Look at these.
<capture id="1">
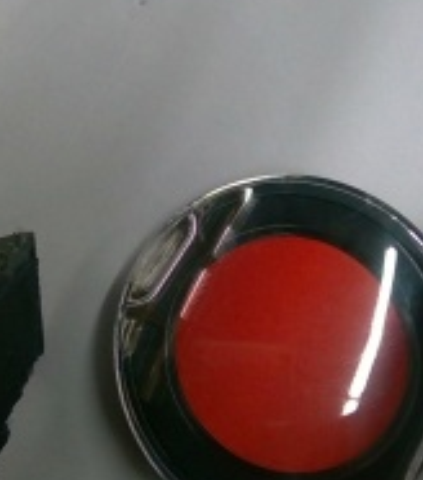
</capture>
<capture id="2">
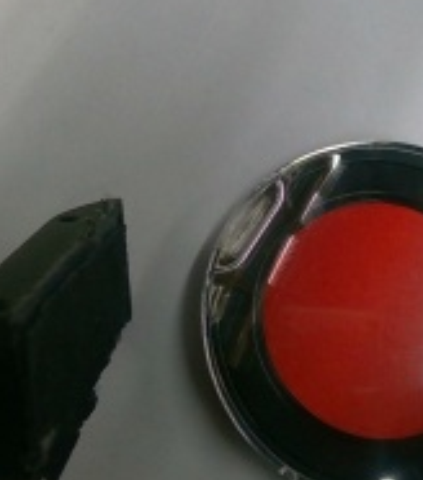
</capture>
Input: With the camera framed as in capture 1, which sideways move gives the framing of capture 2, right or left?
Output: left
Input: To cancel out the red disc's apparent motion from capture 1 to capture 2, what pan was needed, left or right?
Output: right
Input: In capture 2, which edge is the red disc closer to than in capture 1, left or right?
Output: right
